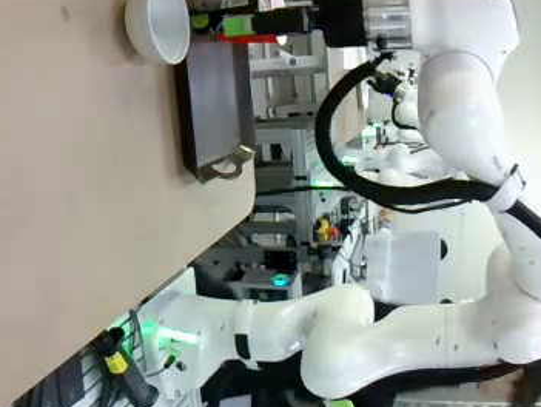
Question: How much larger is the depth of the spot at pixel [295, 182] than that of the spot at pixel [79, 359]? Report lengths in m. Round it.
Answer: About 1.74 m

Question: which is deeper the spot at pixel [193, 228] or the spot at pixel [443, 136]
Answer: The spot at pixel [193, 228]

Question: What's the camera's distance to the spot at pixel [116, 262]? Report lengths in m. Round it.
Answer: About 0.64 m

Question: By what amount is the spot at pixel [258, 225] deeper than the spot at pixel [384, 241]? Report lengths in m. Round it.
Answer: About 0.62 m

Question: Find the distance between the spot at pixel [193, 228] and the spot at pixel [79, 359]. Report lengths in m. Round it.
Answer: About 0.26 m

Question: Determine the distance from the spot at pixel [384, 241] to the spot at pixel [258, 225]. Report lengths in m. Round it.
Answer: About 0.86 m

